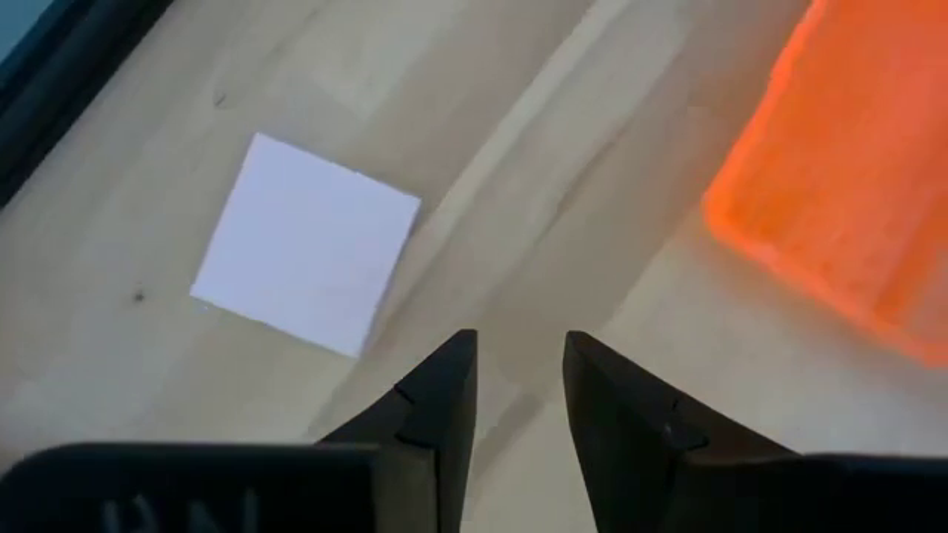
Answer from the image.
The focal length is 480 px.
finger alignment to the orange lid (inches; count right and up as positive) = (+6.0, +0.5)
